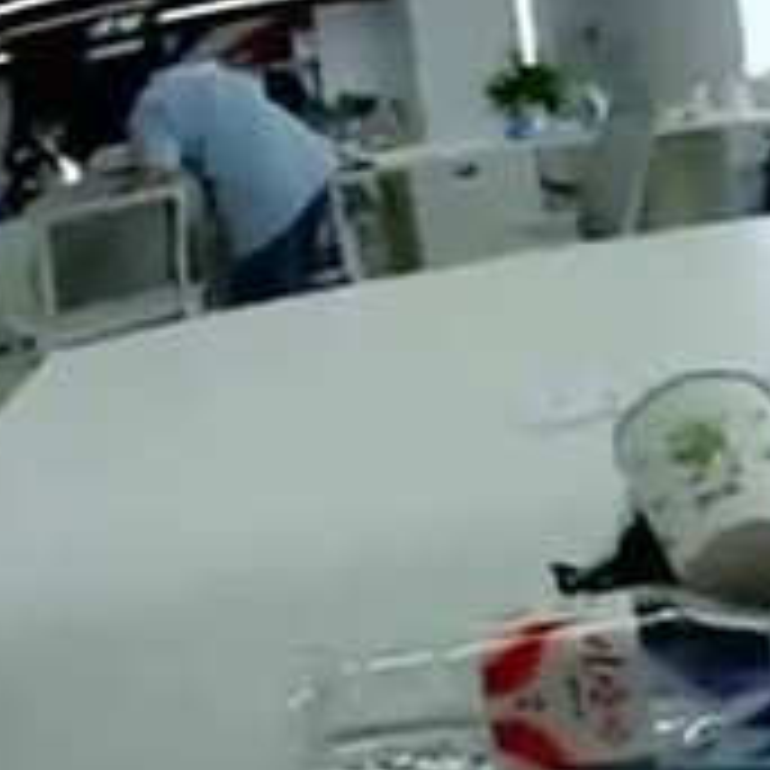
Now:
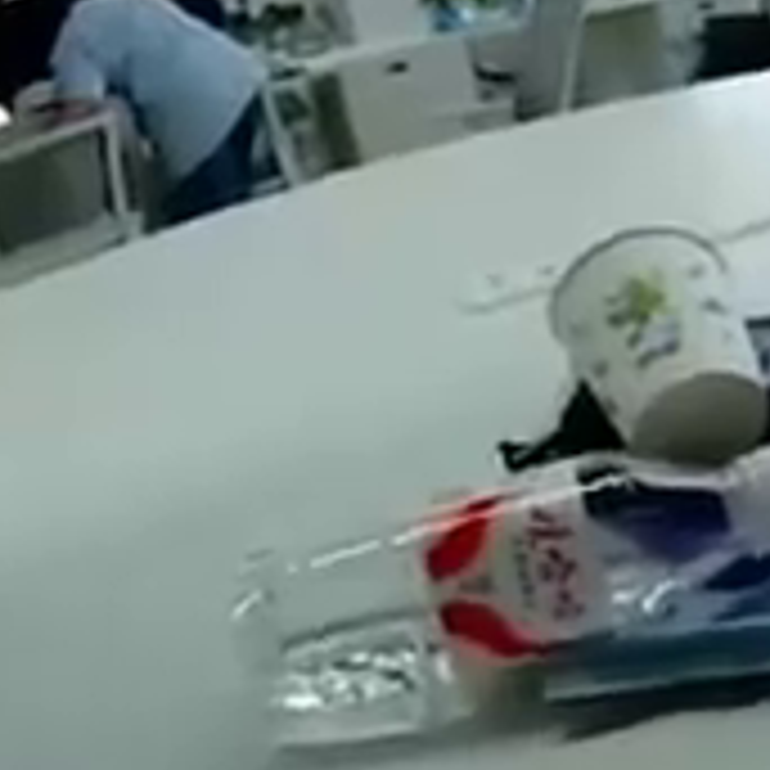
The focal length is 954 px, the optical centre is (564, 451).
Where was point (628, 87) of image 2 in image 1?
[692, 213]
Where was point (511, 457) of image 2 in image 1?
[564, 579]
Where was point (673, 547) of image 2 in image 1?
[718, 682]
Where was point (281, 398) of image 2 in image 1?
[338, 496]
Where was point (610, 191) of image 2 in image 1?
[670, 319]
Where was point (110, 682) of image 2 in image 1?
[151, 755]
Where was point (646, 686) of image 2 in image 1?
out of view
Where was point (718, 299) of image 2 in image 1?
out of view
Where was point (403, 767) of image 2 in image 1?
out of view
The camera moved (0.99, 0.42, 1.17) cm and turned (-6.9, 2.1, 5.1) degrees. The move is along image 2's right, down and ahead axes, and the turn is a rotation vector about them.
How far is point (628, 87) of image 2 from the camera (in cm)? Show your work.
In image 1: (692, 213)
Lens distortion: too large to triangulate
Estimated depth ≈ 325.7 cm
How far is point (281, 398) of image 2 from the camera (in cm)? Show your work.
In image 1: (338, 496)
Lens distortion: too large to triangulate
Estimated depth ≈ 52.3 cm
